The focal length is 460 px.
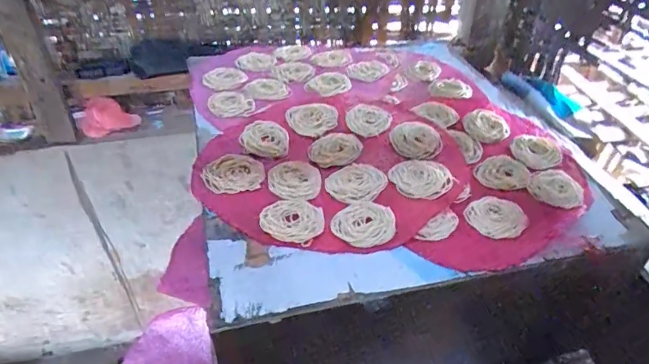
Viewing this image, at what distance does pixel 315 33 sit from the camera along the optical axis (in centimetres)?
112.2

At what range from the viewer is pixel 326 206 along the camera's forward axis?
57.2 cm

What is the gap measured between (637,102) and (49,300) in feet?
5.224

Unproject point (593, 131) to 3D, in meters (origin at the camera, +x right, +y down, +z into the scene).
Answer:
(0.538, -0.101, 0.928)

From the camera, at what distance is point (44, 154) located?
40.81 inches

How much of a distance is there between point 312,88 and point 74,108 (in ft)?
1.939

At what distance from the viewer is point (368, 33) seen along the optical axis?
1.120m

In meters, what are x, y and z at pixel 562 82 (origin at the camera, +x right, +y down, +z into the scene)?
(0.528, -0.221, 1.029)

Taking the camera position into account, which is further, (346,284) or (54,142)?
(54,142)

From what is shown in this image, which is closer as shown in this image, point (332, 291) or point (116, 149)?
point (332, 291)

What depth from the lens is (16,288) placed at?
1284mm

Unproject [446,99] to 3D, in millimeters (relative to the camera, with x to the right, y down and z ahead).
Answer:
(208, -142, 792)

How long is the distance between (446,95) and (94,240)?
0.997 metres

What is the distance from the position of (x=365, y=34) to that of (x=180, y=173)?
57.0 centimetres

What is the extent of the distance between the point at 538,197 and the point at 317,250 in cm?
30.1

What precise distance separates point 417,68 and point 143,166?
2.254 feet

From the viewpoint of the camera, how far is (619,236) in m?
0.549

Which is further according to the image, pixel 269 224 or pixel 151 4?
pixel 151 4

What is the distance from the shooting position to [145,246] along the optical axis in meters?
1.302

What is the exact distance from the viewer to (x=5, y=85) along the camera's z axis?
100.5 cm

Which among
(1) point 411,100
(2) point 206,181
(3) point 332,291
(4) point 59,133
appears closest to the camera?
(3) point 332,291

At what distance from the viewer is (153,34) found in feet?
3.453

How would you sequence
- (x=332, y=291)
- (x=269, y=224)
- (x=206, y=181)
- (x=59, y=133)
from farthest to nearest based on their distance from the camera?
(x=59, y=133)
(x=206, y=181)
(x=269, y=224)
(x=332, y=291)
